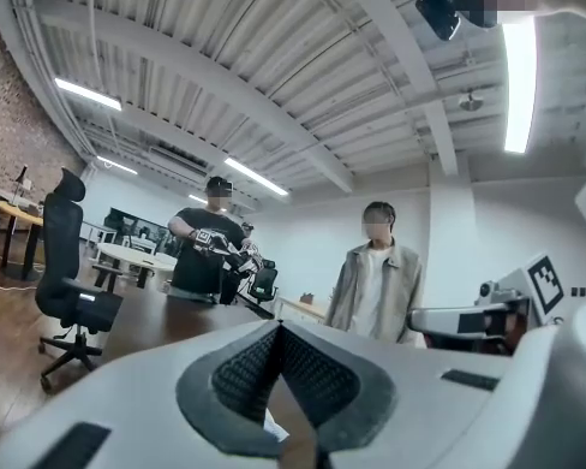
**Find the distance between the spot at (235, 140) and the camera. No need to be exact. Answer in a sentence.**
I'd say 2.9 m.

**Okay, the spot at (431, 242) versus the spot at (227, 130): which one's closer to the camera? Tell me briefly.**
The spot at (431, 242), I think.

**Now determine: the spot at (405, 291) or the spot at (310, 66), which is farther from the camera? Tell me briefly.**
Probably the spot at (310, 66).

